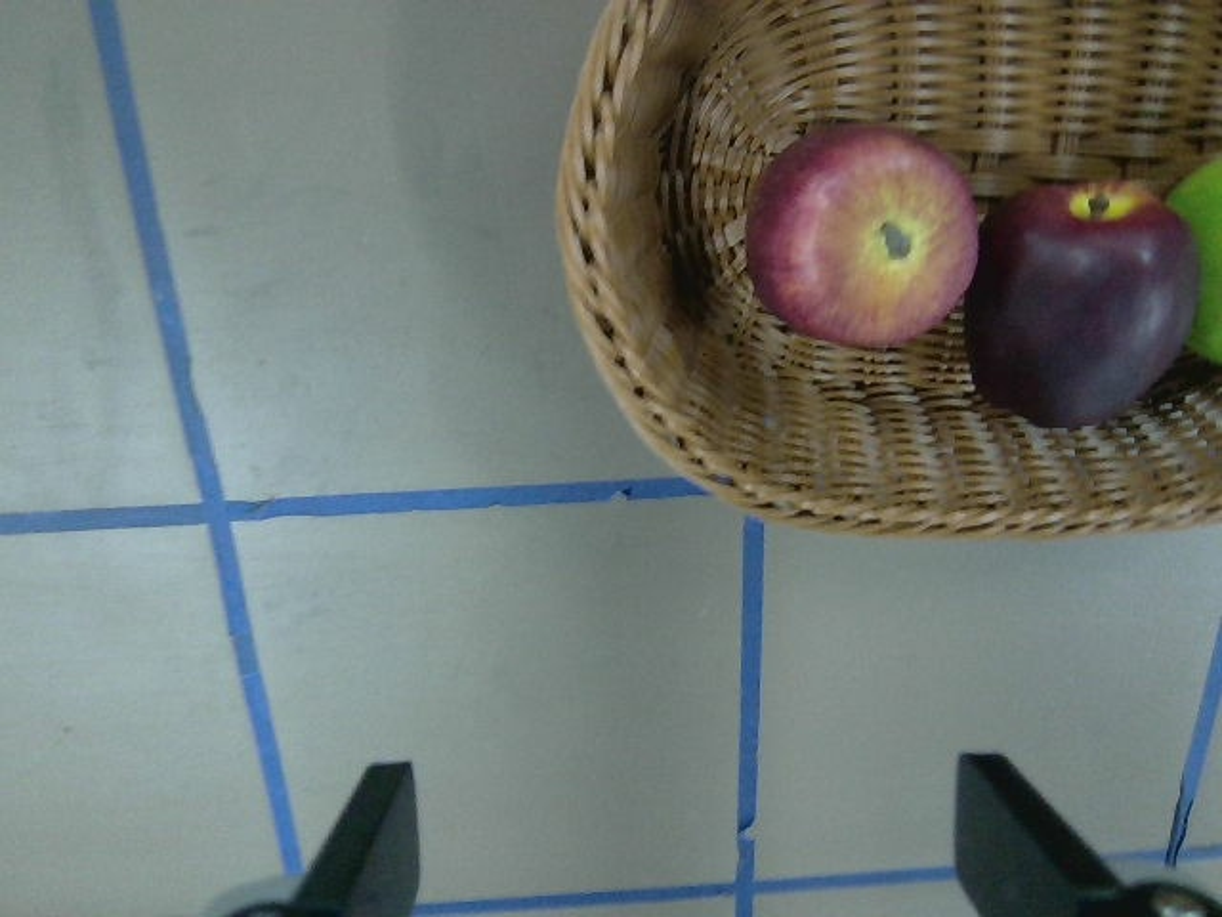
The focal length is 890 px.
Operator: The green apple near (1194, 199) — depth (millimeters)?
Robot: Roughly 322 mm from the viewpoint.
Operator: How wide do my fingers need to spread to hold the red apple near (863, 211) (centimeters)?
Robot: I'd say 7 cm.
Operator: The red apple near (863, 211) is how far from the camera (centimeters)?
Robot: About 28 cm.
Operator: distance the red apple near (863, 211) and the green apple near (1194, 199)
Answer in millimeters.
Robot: Straight line: 142 mm.
